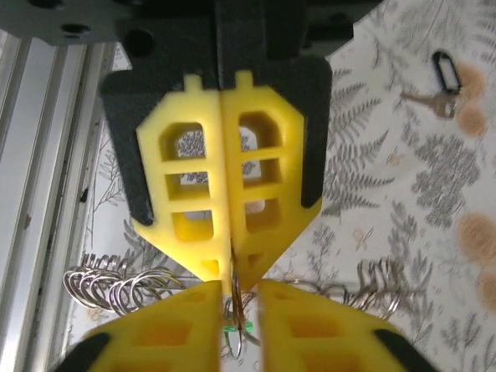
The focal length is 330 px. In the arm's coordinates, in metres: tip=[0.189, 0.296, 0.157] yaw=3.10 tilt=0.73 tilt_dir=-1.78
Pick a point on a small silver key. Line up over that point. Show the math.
Small silver key: pixel (441, 104)
Spot straight below the gripper: (209, 277)
Offset right in the image ≈ 0.211 m
Offset up in the image ≈ 0.146 m
Image right, in the arm's axes = (cos(yaw), sin(yaw)) = (cos(3.10), sin(3.10)) = (-0.999, 0.042)
Image up, in the arm's axes = (-sin(yaw), cos(yaw)) = (-0.042, -0.999)
Move = offset right × image right + offset up × image up = 0.211 × (-0.999, 0.042) + 0.146 × (-0.042, -0.999) = (-0.217, -0.137) m
New position = tip + move = (0.189, 0.296) + (-0.217, -0.137) = (-0.028, 0.159) m
Distance to move = √((-0.217)² + (-0.137)²) = 0.257 m
Lined up before moving (within 0.02 m)? 0.257 ≥ 0.02, so no
